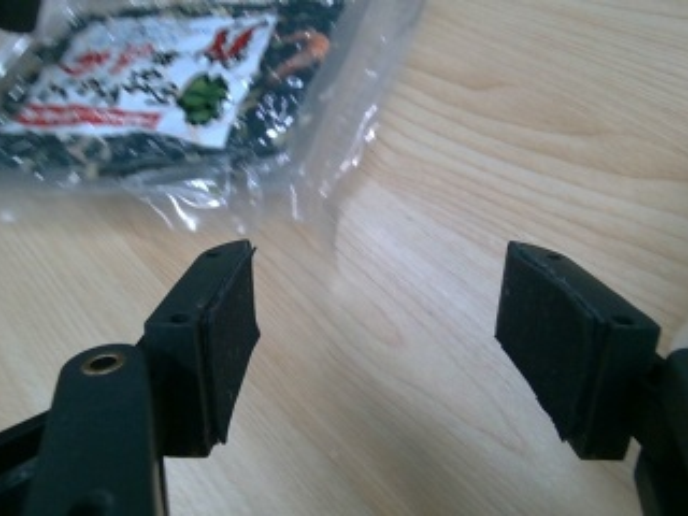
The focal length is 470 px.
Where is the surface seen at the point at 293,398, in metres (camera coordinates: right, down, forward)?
(-0.016, 0.045, 0.149)

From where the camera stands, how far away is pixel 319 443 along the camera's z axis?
140 millimetres

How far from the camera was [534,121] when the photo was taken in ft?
0.666

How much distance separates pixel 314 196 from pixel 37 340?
118 millimetres

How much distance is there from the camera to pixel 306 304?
166 mm

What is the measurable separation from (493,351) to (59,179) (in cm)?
19.8

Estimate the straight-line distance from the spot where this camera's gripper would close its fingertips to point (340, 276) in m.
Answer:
0.059

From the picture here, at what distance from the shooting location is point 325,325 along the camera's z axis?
16.1cm

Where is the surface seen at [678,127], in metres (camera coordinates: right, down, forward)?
(0.137, -0.053, 0.193)

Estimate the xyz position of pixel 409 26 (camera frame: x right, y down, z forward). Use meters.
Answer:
(0.035, -0.124, 0.250)

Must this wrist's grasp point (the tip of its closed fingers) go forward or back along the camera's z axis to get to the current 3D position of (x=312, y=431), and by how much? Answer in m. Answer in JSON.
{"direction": "forward", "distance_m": 0.030}

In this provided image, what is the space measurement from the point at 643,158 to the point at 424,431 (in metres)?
0.140

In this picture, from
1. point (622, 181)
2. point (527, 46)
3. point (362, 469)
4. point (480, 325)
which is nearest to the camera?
point (362, 469)

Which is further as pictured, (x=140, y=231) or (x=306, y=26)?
(x=306, y=26)

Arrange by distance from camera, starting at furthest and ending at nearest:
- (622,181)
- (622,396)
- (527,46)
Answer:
1. (527,46)
2. (622,181)
3. (622,396)

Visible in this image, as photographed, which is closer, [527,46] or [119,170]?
[119,170]

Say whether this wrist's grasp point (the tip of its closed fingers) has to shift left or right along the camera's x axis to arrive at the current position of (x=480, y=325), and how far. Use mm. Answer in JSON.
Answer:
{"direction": "right", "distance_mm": 38}

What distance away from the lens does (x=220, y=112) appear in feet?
0.677

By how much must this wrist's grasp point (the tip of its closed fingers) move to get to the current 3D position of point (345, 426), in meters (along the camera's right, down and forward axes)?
(-0.007, 0.045, 0.030)

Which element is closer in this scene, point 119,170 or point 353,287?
point 353,287

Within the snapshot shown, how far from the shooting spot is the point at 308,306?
0.166 m

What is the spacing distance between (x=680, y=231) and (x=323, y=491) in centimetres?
15.1

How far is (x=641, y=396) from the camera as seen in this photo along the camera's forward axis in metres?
0.072

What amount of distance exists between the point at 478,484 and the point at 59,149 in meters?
0.215

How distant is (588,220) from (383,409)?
0.337 feet

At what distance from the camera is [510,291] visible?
3.98 inches

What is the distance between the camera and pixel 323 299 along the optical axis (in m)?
0.167
